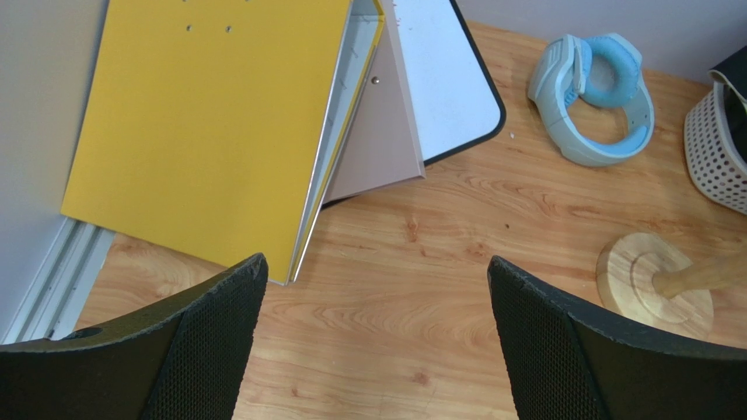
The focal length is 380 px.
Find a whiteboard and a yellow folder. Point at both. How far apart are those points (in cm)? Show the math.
Whiteboard: pixel (457, 105), depth: about 38.3 cm
Yellow folder: pixel (229, 76), depth: about 36.4 cm
Difference across the image: about 22.5 cm
Depth difference = 38.3 - 36.4 = 1.9 cm
Total distance = sqrt(difference across the image^2 + depth difference^2) = sqrt(22.5^2 + 1.9^2) = 22.6 cm
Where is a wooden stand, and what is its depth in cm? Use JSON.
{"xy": [655, 286], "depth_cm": 47.6}
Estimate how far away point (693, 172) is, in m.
0.600
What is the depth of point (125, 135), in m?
0.403
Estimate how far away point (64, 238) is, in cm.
41.3
